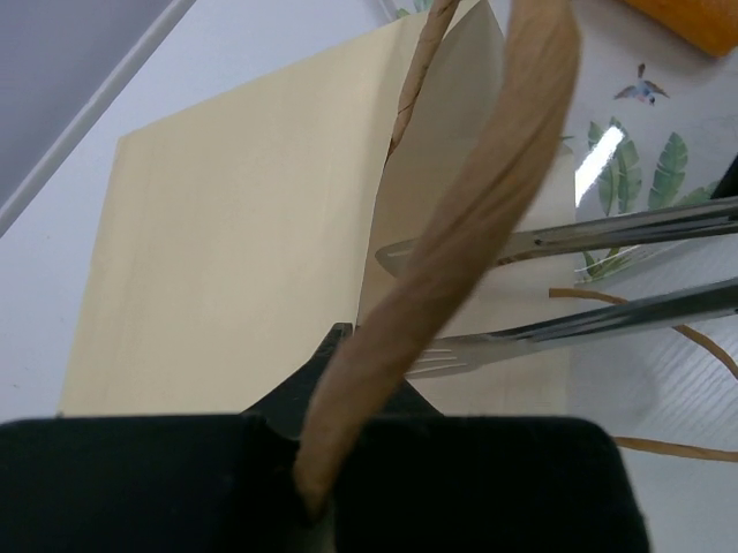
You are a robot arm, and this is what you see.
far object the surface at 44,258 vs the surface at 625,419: surface at 44,258
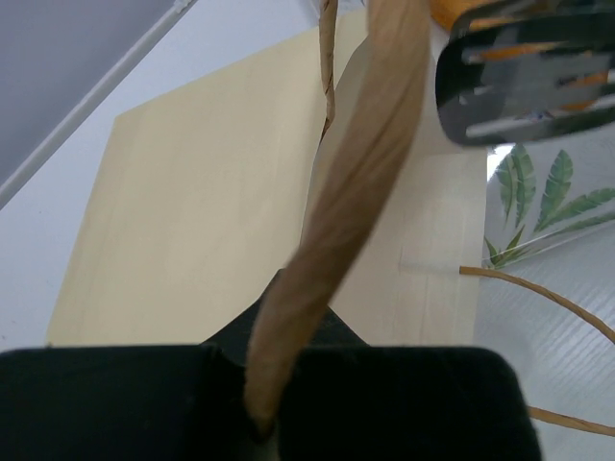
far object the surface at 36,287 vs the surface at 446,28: surface at 36,287
